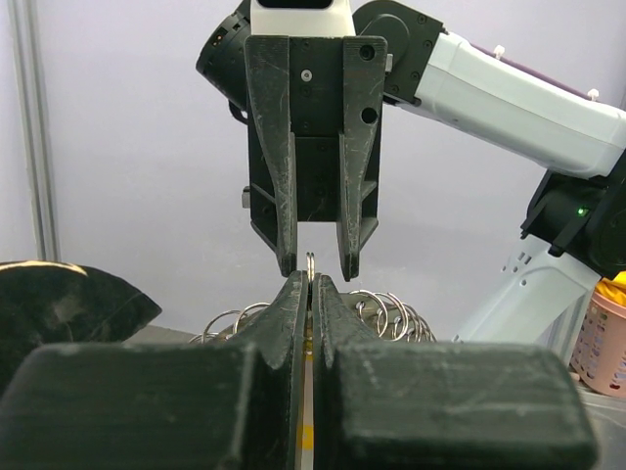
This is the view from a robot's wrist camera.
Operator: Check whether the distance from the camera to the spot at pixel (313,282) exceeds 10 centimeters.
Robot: yes
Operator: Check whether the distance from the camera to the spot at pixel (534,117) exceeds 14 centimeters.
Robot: yes
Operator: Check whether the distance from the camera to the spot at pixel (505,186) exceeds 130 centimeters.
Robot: no
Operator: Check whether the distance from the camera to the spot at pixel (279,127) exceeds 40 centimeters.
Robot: no
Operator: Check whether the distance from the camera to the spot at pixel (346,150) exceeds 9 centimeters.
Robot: yes
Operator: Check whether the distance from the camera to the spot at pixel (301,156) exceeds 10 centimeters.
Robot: yes
